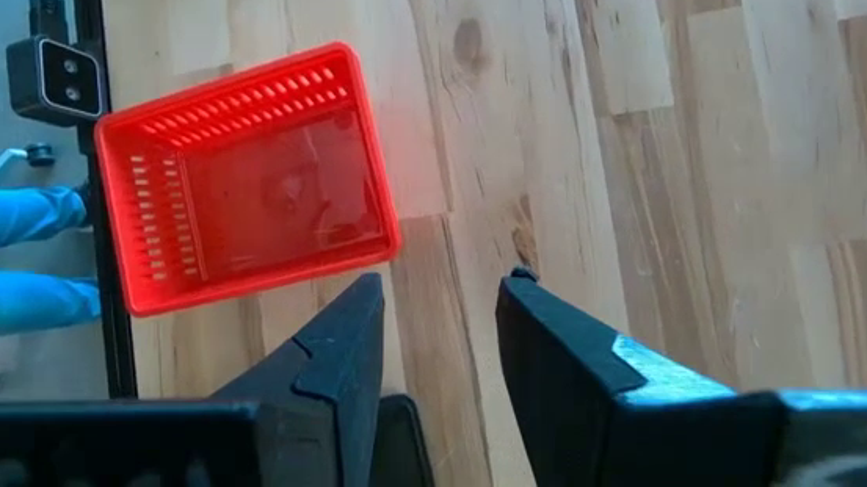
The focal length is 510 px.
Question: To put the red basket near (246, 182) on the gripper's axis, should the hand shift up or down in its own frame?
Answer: Down.

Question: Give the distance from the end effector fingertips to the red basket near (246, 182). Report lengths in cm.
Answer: 24.6 cm.

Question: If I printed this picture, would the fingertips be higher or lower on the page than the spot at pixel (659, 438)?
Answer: Higher.

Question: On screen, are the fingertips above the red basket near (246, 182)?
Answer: No.

